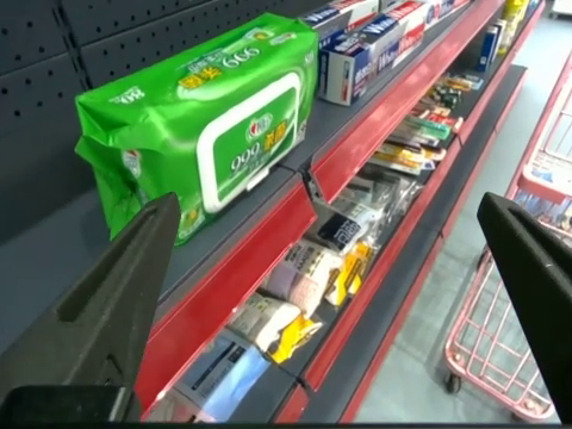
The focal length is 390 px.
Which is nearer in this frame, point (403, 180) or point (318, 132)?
point (318, 132)

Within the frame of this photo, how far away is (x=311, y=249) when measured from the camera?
29.08 inches

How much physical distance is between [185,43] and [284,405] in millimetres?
577

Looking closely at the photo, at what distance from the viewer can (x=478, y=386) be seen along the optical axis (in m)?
1.027

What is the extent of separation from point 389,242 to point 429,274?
0.637 metres

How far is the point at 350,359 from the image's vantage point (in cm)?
106.4

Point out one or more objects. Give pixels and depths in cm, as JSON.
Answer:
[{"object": "green wipes", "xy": [207, 119], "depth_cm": 25.0}]

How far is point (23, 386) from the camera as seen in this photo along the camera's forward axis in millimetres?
66

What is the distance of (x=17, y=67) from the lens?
0.435m

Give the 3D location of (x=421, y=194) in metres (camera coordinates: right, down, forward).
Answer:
(0.332, -0.048, 0.955)

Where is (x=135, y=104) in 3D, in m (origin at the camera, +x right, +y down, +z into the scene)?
(-0.091, -0.066, 0.241)

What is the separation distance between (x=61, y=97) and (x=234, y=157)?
0.324m

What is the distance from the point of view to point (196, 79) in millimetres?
267

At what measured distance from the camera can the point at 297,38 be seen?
1.036 feet

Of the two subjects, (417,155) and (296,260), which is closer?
(296,260)

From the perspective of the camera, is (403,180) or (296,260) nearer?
(296,260)

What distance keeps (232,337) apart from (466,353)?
82.9 centimetres

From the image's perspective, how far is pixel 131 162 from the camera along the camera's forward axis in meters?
0.244
